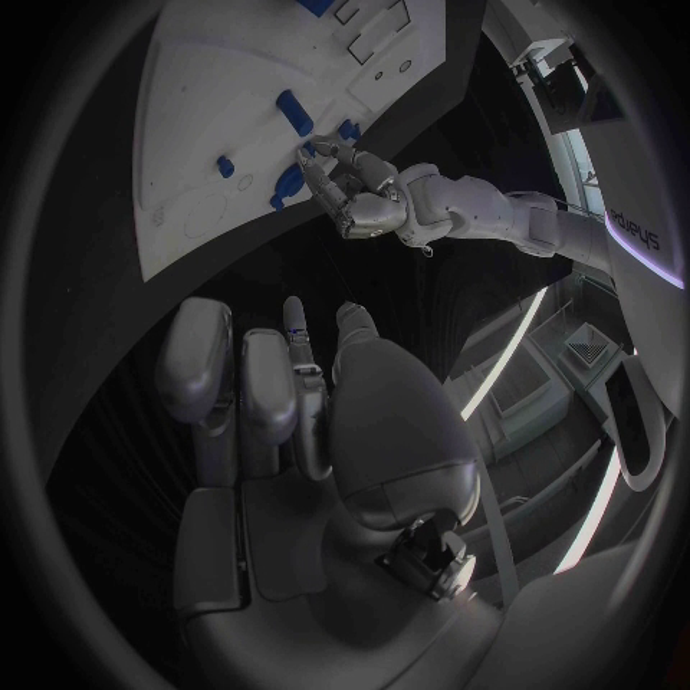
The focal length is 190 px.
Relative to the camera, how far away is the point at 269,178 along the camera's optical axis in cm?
23.4

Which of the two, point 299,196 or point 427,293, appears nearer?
point 299,196

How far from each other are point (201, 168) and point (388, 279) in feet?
3.386

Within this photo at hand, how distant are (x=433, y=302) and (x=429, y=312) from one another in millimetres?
64

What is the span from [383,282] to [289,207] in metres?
0.745

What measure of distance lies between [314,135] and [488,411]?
2.895m

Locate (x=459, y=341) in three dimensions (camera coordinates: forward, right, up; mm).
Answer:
(1448, 998, 24)

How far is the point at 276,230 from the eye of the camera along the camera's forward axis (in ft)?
1.458

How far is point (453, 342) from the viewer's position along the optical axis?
55.96 inches

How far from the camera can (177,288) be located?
0.251 m

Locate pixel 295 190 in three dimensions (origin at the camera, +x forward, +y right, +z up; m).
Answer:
(0.290, -0.079, 0.216)

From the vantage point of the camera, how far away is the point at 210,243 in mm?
251

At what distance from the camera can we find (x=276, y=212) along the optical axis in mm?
358

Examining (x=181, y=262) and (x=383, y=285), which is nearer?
(x=181, y=262)

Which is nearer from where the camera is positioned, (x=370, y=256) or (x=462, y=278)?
(x=370, y=256)

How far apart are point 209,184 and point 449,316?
59.18 inches

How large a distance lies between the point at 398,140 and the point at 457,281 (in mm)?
1025

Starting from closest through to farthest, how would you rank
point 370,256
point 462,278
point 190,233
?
1. point 190,233
2. point 370,256
3. point 462,278

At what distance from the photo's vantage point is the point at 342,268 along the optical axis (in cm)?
92.6

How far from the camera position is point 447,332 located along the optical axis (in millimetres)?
1357

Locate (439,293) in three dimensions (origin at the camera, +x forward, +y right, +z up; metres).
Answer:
(1.209, 0.676, 0.280)

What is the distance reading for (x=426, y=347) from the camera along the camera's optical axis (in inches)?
51.13

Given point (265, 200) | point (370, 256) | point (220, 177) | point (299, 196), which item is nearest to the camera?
point (220, 177)
